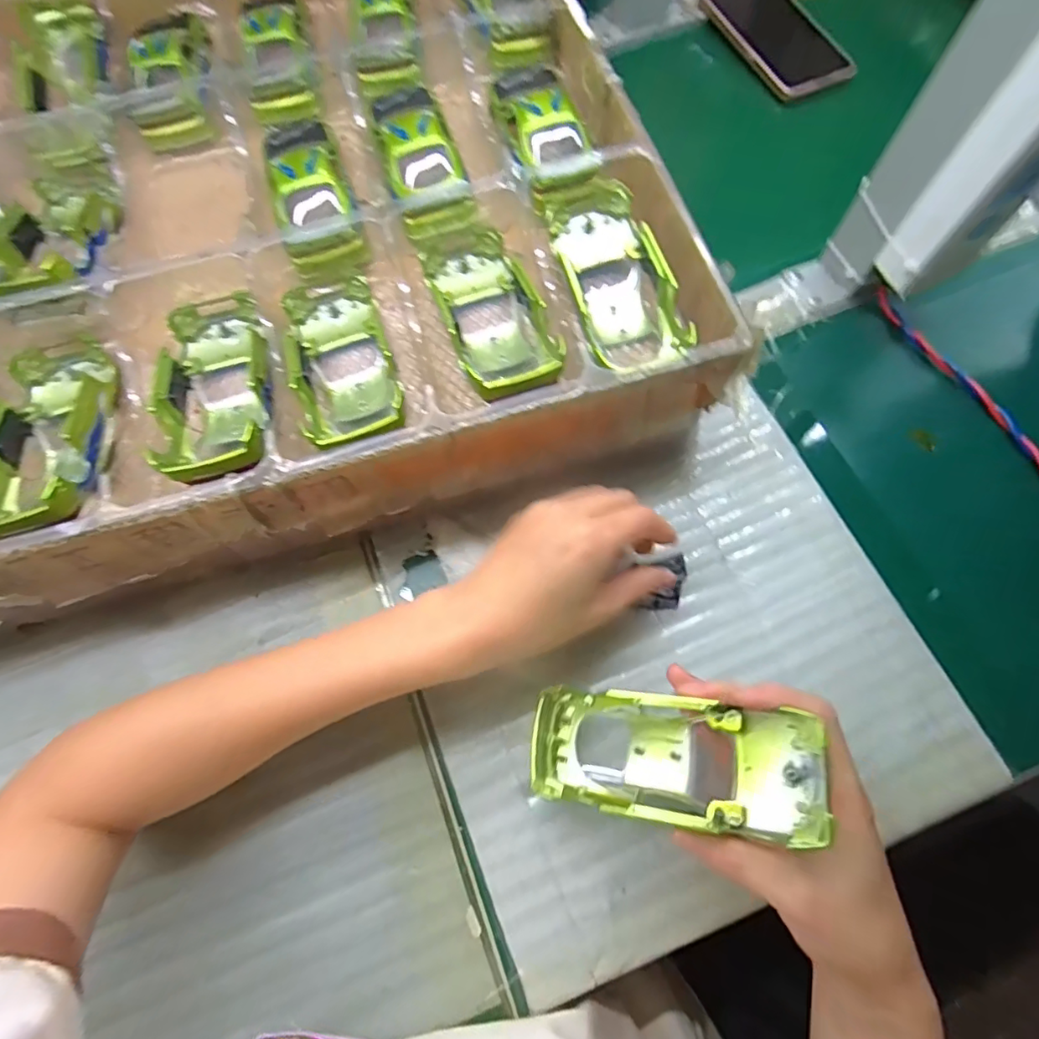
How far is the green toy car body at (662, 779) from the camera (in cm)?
25.0
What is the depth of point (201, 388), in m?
0.279
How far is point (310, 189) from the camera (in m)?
0.327
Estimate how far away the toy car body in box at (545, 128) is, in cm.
34.5
